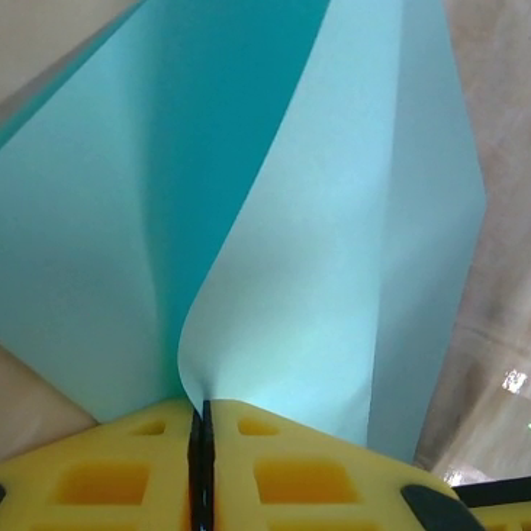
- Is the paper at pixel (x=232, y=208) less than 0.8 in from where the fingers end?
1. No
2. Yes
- 1
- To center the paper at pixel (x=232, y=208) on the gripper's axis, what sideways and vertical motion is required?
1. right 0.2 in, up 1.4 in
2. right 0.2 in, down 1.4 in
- 1
